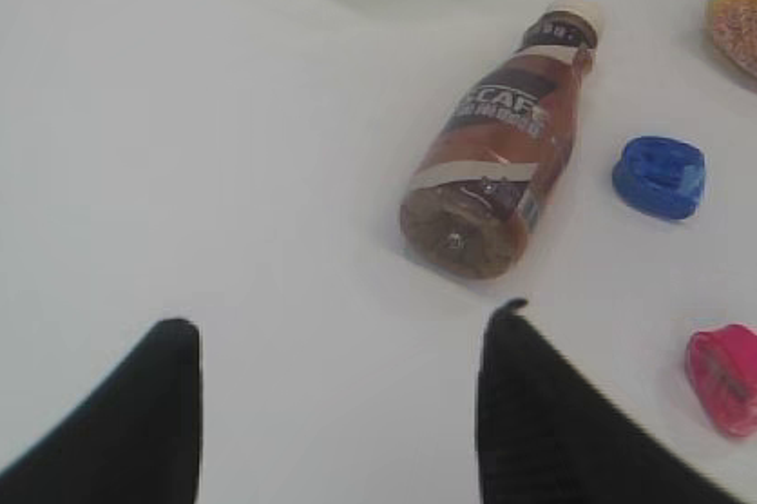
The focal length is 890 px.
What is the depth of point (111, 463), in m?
0.082
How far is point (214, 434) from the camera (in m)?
0.358
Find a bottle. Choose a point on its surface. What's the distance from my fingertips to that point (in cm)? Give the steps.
Where the fingertips would meet: at (340, 380), depth ~ 12.0 cm
Bottle: at (489, 171), depth ~ 37.1 cm
Ahead = object depth - fingertip depth = 37.1 - 12.0 = 25.1 cm
Right of the fingertips ~ 6.7 cm
Down from the fingertips ~ -2.1 cm
Straight-line distance = sqrt(ahead**2 + right**2 + down**2) = sqrt(25.1**2 + 6.7**2 + (-2.1)**2) = 26.1 cm
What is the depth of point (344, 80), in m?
0.477
